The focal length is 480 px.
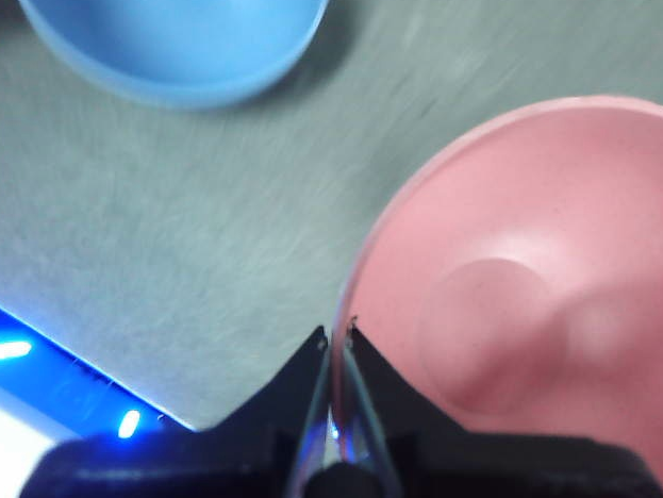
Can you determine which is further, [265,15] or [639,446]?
[265,15]

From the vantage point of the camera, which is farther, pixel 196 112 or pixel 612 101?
pixel 196 112

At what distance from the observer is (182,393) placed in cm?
28.7

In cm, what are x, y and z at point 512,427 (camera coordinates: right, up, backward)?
(6.4, -6.3, -16.9)

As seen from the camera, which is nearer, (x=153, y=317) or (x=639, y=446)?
(x=639, y=446)

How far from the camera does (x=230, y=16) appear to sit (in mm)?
297

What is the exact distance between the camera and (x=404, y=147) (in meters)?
0.325

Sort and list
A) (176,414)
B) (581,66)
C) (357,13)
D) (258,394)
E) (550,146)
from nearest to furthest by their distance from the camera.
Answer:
(258,394)
(550,146)
(176,414)
(357,13)
(581,66)

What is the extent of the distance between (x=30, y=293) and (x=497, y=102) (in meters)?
0.322

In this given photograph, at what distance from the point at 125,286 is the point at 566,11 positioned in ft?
1.198

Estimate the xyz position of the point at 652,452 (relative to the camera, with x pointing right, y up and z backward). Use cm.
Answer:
(10.1, -6.4, -15.0)

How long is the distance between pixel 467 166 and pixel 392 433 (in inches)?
3.73

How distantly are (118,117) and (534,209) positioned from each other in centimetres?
24.3

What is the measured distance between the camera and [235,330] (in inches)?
11.66

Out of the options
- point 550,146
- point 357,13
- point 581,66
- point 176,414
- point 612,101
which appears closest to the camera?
point 612,101

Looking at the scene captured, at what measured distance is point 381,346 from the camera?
153 mm

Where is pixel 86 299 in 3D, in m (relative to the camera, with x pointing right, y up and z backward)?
(-0.141, -0.029, -0.280)

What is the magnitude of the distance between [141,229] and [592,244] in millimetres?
238

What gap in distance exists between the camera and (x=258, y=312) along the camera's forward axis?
11.80 inches

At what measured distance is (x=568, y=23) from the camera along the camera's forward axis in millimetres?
356

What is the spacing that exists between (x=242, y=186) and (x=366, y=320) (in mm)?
182

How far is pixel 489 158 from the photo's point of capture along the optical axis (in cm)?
14.6

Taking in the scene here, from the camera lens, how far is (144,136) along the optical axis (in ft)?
0.960
